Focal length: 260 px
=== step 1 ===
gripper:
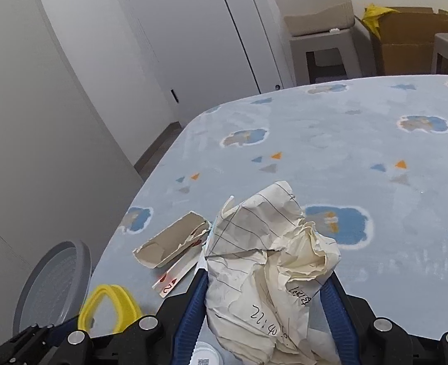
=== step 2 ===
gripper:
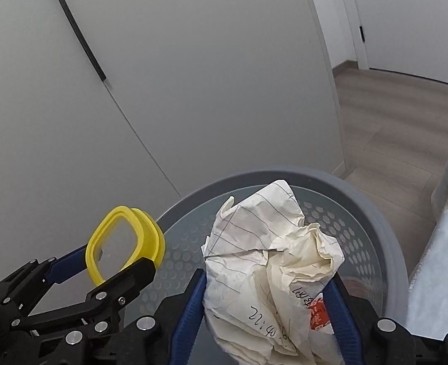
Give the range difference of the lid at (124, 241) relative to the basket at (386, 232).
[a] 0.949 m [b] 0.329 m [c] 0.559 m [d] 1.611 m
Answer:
b
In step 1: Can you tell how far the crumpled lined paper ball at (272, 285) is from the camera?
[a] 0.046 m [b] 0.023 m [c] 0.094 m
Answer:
c
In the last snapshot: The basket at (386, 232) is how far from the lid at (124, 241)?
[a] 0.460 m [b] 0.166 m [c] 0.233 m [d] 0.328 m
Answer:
a
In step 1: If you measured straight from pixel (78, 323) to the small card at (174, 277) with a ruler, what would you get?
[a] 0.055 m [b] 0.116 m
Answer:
b
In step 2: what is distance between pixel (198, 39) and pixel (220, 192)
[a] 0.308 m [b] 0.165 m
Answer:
a
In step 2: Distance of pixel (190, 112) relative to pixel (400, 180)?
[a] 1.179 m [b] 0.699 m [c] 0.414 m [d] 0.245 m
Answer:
b
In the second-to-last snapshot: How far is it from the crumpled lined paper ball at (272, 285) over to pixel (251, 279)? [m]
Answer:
0.009 m
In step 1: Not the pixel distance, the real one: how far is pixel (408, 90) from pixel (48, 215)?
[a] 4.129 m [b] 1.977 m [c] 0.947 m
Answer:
c
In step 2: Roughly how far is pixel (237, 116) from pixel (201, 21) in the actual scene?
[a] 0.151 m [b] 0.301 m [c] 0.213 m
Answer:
c
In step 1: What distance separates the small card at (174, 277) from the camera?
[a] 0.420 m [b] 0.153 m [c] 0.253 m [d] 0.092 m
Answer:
c
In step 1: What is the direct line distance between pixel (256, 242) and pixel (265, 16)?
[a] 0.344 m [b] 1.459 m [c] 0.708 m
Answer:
b
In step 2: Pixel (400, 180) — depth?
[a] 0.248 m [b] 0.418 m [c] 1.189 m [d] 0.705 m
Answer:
d
